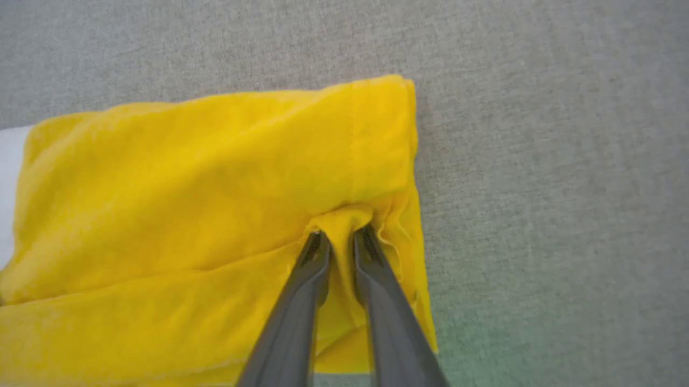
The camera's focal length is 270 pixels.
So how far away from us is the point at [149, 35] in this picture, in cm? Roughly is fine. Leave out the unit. 12
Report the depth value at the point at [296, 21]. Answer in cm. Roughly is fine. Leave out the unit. 11
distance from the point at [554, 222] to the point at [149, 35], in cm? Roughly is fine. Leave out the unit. 18
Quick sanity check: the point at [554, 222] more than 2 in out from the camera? yep
